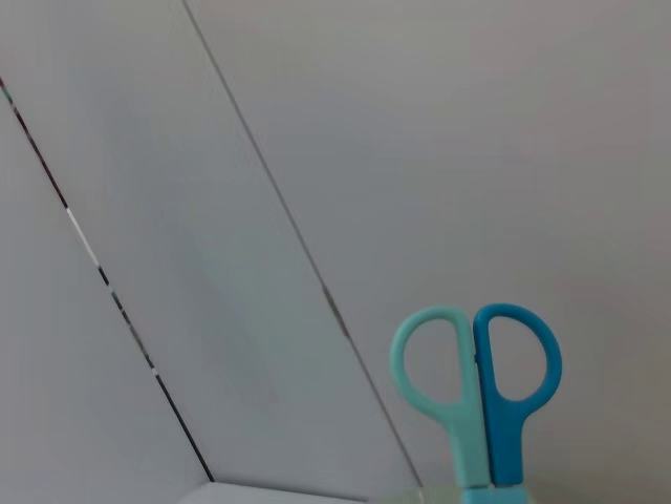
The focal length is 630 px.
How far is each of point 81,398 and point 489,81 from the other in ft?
2.00

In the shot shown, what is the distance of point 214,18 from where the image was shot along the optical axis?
477 mm

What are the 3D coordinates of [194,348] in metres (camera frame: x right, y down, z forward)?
(-0.164, 0.105, 0.707)

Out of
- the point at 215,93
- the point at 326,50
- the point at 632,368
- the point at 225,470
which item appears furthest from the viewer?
the point at 225,470

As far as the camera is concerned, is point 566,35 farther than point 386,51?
No

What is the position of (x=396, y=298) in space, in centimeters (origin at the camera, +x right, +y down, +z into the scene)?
(4.0, 3.3, 46.5)

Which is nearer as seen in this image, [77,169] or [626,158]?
[626,158]

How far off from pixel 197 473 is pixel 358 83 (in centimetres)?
59.4

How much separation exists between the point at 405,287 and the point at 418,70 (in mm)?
152

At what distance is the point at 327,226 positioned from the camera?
1.587ft

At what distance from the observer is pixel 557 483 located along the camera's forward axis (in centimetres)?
43.4

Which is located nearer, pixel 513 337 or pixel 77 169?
pixel 513 337

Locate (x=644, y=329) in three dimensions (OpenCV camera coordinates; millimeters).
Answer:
(164, 41, 349)

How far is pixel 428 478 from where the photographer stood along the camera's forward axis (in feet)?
1.72

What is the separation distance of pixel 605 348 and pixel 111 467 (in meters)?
0.60

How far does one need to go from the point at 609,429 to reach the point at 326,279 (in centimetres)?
22.9

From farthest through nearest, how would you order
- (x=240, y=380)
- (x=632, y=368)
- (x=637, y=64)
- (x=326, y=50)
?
(x=240, y=380)
(x=326, y=50)
(x=632, y=368)
(x=637, y=64)

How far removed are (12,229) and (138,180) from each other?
0.640 feet

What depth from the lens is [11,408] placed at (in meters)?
0.70

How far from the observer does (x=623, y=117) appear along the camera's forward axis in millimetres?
315

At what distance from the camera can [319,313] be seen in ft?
1.75

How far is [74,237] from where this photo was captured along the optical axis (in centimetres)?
77.0

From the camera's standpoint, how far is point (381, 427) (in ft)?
1.77
